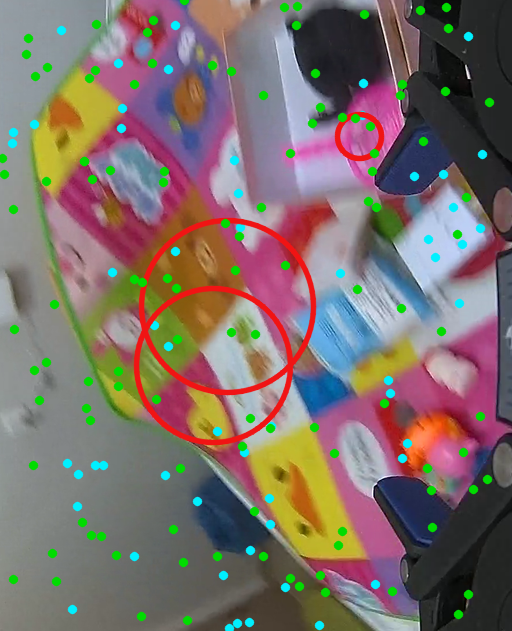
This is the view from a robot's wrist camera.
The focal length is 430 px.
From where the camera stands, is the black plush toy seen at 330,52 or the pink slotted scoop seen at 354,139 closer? The black plush toy.
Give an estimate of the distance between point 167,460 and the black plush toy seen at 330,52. 61.2 inches.
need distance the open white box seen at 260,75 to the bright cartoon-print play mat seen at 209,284 13.7 inches.
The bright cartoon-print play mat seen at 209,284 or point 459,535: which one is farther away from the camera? The bright cartoon-print play mat seen at 209,284.
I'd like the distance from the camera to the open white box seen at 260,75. 16.0 inches.
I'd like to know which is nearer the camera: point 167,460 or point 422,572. Point 422,572.
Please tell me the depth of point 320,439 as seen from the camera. 20.3 inches.
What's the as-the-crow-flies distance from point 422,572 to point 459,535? 0.7 inches.
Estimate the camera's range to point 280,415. 23.1 inches.
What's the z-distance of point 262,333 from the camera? 23.1 inches.
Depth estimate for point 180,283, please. 28.4 inches.
